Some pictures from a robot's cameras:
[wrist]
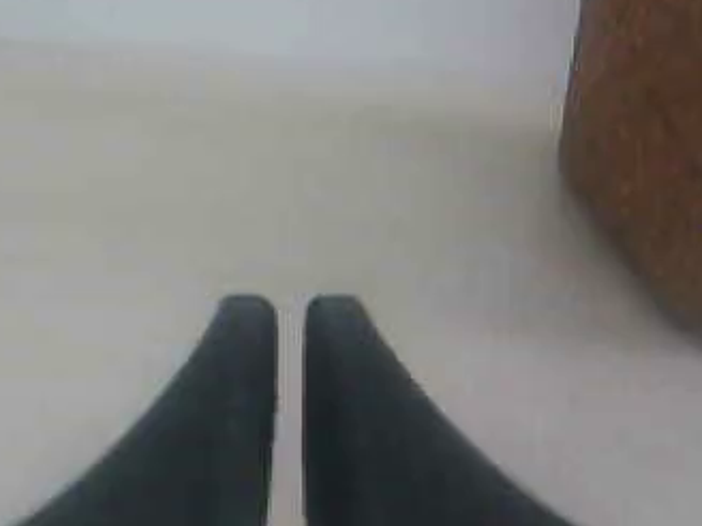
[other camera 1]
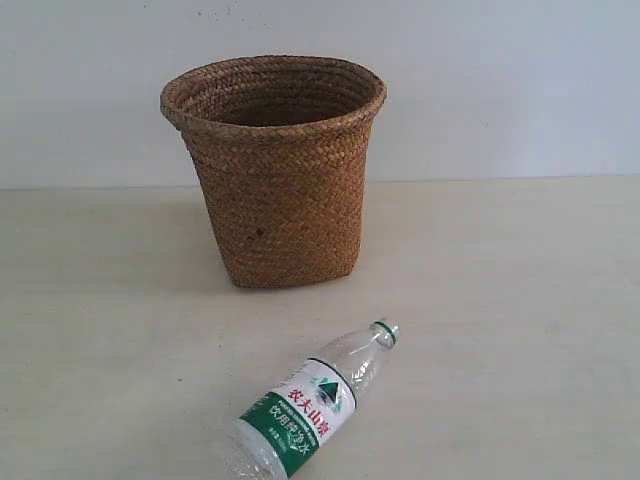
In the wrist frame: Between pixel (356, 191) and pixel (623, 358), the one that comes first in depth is pixel (623, 358).
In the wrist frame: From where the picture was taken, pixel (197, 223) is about fifty-one centimetres away.
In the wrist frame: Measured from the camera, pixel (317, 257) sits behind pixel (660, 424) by seven centimetres.
